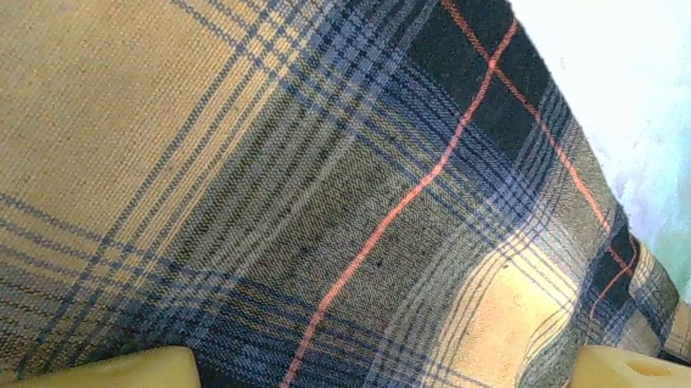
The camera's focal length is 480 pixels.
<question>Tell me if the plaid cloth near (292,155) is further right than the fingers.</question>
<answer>no</answer>
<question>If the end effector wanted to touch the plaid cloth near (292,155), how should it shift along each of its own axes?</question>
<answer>0.6 inches left, 1.5 inches up, 0.5 inches forward</answer>
